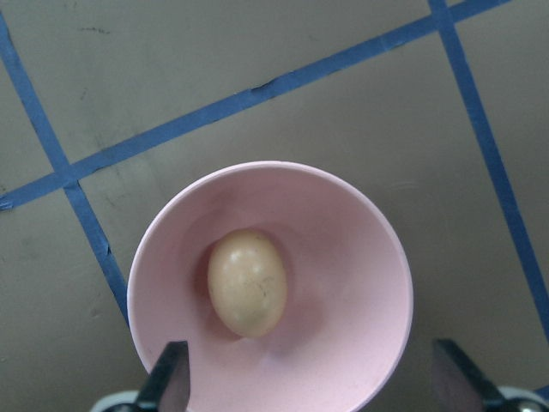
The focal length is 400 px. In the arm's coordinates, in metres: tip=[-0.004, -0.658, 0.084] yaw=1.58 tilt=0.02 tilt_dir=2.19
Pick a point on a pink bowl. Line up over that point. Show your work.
Pink bowl: at (334, 348)
Spot straight below the gripper: (295, 291)
Offset right in the image ≈ 0.021 m
Offset up in the image ≈ -0.027 m
Image right, in the arm's axes = (cos(yaw), sin(yaw)) = (cos(1.58), sin(1.58)) = (-0.009, 1.000)
Image up, in the arm's axes = (-sin(yaw), cos(yaw)) = (-1.000, -0.009)
Move = offset right × image right + offset up × image up = 0.021 × (-0.009, 1.000) + (-0.027) × (-1.000, -0.009) = (0.027, 0.021) m
Goal = tip + move = (-0.004, -0.658) + (0.027, 0.021) = (0.023, -0.637) m
Distance to move = √(0.027² + 0.021²) = 0.034 m
Already lined up (within 0.02 m)? 0.034 ≥ 0.02, so no
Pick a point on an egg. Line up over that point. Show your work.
Egg: at (246, 274)
Spot straight below the gripper: (295, 291)
Offset right in the image ≈ -0.027 m
Offset up in the image ≈ 0.017 m
Image right, in the arm's axes = (cos(yaw), sin(yaw)) = (cos(1.58), sin(1.58)) = (-0.009, 1.000)
Image up, in the arm's axes = (-sin(yaw), cos(yaw)) = (-1.000, -0.009)
Move = offset right × image right + offset up × image up = -0.027 × (-0.009, 1.000) + 0.017 × (-1.000, -0.009) = (-0.017, -0.027) m
Goal = tip + move = (-0.004, -0.658) + (-0.017, -0.027) = (-0.021, -0.685) m
Distance to move = √((-0.017)² + (-0.027)²) = 0.032 m
Already lined up (within 0.02 m)? 0.032 ≥ 0.02, so no
